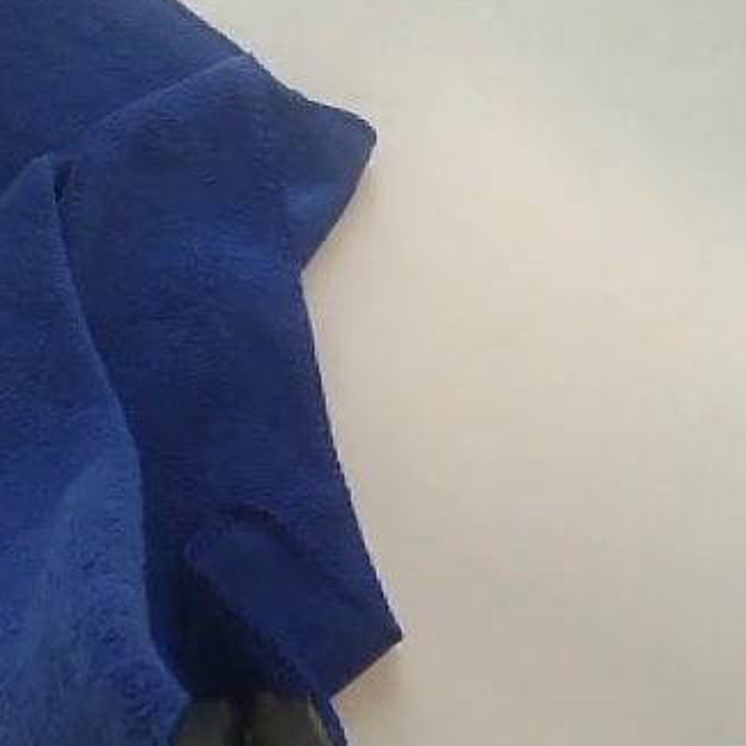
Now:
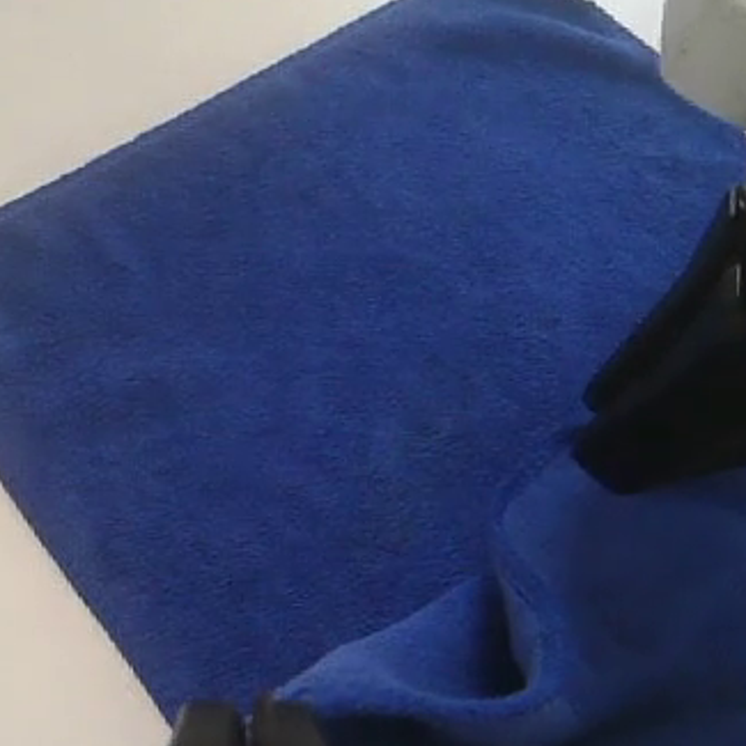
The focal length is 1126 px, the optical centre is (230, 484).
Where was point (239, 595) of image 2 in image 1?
out of view
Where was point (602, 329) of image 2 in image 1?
out of view
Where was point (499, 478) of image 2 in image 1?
out of view
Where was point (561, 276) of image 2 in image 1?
out of view
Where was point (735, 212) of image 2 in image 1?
out of view
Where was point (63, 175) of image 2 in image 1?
out of view
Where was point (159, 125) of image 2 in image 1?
out of view
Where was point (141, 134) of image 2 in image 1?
out of view
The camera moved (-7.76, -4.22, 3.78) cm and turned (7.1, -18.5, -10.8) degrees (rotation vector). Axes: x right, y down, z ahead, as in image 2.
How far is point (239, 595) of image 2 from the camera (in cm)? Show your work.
Match in image 1: out of view, so can't triangulate
Depth ≈ 32.7 cm
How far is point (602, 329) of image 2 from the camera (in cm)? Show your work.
Match in image 1: out of view, so can't triangulate
Depth ≈ 35.8 cm
